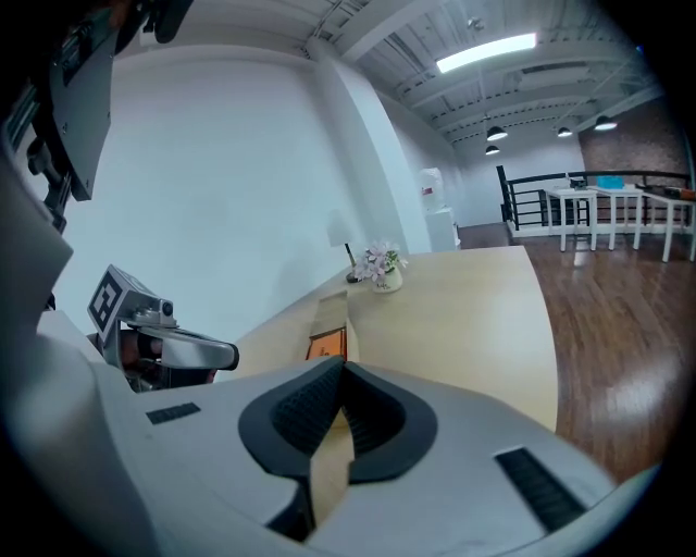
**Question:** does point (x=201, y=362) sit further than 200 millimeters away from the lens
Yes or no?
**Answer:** No

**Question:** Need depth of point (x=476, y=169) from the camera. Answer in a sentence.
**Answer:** Looking through the camera, point (x=476, y=169) is about 3281 millimeters away.

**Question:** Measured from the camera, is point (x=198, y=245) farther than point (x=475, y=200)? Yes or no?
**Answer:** No

